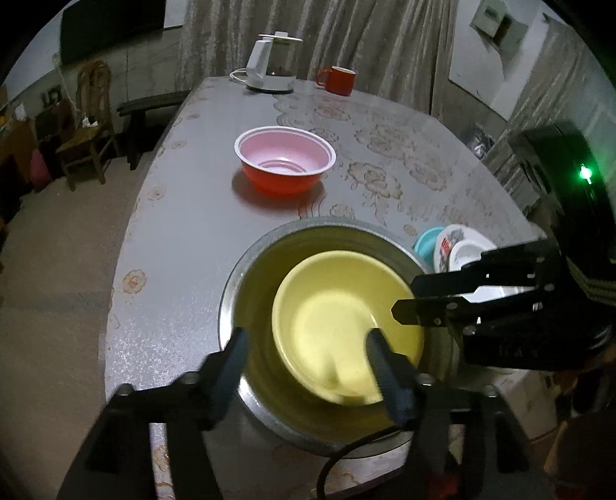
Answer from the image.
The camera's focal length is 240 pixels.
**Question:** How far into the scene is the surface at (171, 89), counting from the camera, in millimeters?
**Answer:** Around 1210 millimeters.

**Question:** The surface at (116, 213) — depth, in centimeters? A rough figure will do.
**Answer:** Its depth is about 115 centimeters.

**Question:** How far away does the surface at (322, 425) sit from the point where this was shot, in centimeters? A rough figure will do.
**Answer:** I'd say 12 centimeters.

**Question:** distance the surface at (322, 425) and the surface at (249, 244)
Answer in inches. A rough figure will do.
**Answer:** Roughly 7 inches in a straight line.

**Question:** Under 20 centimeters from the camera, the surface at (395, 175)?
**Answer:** No

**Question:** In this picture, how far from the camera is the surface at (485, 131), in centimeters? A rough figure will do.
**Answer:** I'd say 179 centimeters.

